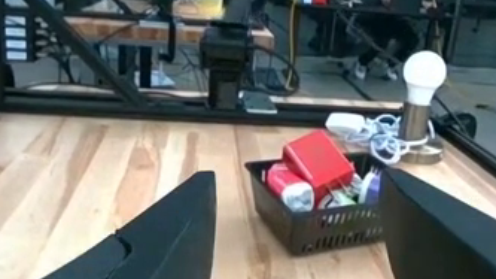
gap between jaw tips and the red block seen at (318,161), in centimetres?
around 34.7 cm
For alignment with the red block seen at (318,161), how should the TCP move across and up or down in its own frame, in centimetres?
right by 4.0 cm; down by 14.2 cm
